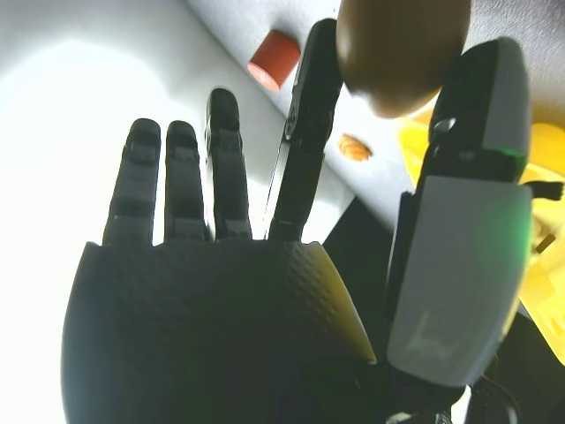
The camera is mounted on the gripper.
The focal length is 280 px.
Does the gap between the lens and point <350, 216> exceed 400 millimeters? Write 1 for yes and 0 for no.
1
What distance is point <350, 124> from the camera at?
Somewhere near 27.0 centimeters.
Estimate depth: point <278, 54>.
Approximately 20.3 centimeters.
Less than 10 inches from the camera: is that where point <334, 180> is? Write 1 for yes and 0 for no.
0
